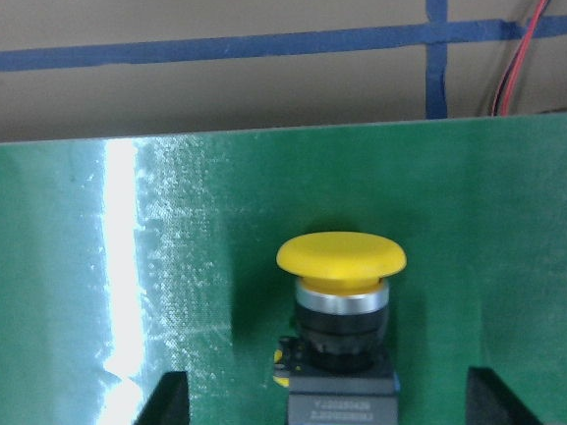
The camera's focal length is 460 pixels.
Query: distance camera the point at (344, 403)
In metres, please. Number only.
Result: 0.143
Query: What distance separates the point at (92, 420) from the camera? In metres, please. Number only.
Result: 0.176
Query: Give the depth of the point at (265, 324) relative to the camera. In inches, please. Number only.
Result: 6.6
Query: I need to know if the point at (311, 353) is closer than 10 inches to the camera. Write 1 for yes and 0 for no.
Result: 1
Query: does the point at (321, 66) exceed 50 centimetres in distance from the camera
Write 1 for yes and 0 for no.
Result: 0
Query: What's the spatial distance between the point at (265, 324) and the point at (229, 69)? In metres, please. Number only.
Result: 0.129
